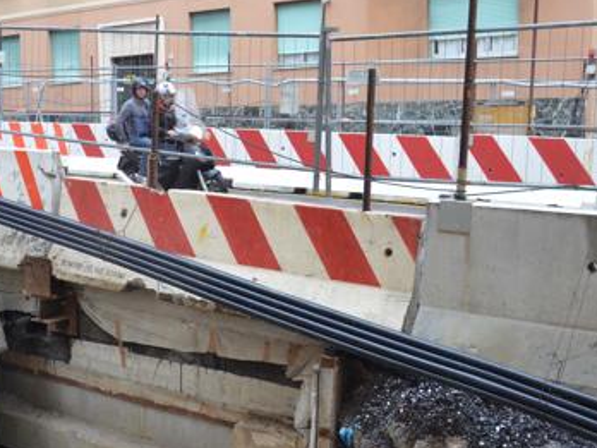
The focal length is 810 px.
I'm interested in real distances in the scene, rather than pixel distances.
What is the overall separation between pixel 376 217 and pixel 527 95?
6.97m

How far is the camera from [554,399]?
387 centimetres

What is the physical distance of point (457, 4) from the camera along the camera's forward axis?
1867 centimetres

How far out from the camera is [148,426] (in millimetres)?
6295

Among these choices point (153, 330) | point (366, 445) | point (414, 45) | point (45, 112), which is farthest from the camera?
point (45, 112)

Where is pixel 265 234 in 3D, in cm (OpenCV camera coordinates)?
(-22, 7, 531)

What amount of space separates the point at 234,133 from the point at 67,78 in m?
3.32

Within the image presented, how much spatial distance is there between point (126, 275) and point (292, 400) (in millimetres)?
1462

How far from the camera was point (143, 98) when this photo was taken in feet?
28.0

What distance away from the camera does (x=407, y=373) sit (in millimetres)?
4361

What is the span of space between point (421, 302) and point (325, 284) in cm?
66

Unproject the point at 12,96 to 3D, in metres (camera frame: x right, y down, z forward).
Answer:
(-5.01, -2.23, 13.78)

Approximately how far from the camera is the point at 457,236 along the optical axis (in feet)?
14.9

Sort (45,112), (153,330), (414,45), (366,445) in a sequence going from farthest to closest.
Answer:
1. (45,112)
2. (414,45)
3. (153,330)
4. (366,445)

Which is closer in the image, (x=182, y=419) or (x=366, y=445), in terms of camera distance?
(x=366, y=445)

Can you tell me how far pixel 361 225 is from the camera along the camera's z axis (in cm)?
495

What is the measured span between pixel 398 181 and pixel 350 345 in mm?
1602

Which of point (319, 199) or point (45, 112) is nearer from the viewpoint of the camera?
point (319, 199)

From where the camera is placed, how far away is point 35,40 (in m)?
16.3

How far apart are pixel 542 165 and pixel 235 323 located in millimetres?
5167

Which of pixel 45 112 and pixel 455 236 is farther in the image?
pixel 45 112

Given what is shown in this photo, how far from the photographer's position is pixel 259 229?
5.32 meters

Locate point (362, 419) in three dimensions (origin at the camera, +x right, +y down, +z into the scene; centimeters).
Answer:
(36, 111, 462)
